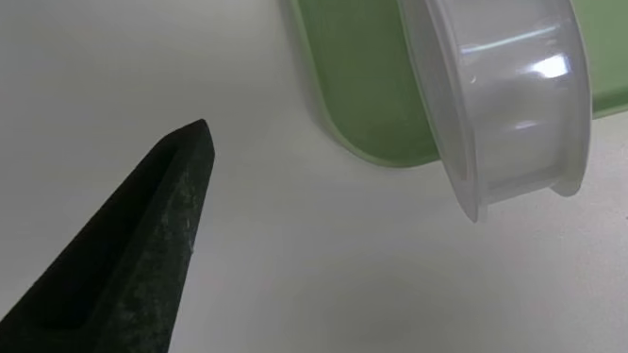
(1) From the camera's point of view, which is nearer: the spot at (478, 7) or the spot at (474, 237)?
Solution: The spot at (478, 7) is in front.
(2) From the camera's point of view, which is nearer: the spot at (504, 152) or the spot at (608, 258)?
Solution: The spot at (504, 152) is in front.
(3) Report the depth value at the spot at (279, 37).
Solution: 26.0 cm, roughly.
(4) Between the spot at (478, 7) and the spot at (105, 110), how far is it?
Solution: I get 17.5 cm.
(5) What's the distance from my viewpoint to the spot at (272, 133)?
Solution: 26.6 cm or so.
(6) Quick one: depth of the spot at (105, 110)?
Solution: 27.1 cm or so.
